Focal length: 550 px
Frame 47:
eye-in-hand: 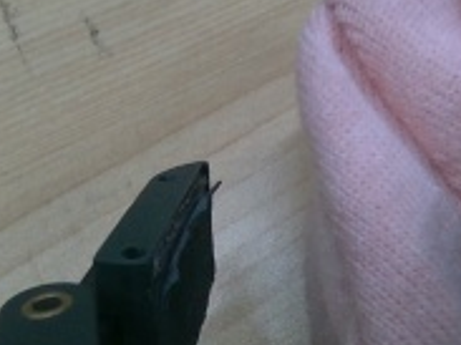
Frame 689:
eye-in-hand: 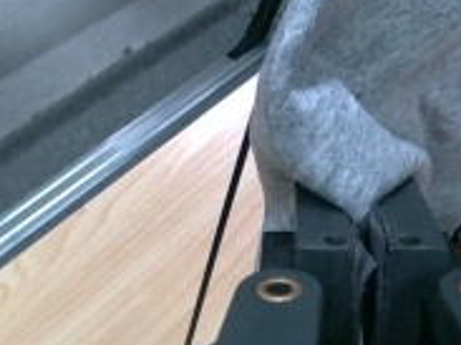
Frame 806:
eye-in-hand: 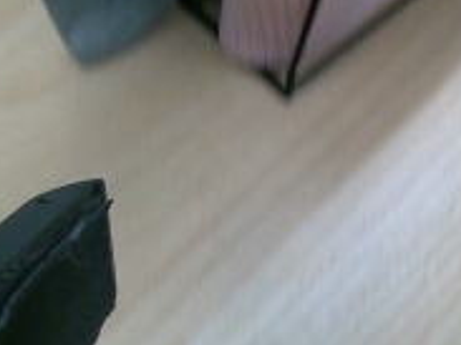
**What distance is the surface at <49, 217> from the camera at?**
0.083 metres

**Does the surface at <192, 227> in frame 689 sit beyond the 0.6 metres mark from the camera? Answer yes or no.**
no

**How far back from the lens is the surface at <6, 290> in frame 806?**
0.070 metres

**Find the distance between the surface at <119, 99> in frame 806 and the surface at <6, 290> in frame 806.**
0.158 metres

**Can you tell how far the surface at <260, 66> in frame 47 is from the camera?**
0.156 metres

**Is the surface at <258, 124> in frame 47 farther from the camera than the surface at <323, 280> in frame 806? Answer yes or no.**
no

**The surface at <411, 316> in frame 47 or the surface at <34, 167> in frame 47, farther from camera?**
the surface at <34, 167> in frame 47

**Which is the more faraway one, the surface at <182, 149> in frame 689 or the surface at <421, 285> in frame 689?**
the surface at <182, 149> in frame 689

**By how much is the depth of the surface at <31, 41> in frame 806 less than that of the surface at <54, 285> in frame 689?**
0.136 metres

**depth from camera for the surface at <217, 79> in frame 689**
1.384 metres

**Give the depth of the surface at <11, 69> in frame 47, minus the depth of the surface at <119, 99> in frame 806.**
-0.059 metres

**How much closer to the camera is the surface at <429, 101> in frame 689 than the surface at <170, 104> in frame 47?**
0.030 metres

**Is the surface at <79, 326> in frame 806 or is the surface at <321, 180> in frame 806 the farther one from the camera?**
the surface at <321, 180> in frame 806

